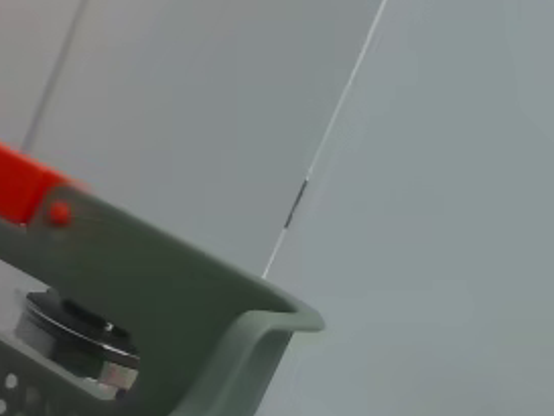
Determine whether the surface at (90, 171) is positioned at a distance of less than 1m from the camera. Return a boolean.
True

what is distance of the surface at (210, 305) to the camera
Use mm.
The depth is 413mm.

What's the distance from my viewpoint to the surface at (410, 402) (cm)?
It's roughly 95.2cm from the lens.

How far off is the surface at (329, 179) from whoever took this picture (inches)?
Somewhere near 39.6in.

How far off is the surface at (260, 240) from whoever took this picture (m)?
Roughly 0.972m from the viewpoint.

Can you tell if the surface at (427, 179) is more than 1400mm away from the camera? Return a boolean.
False

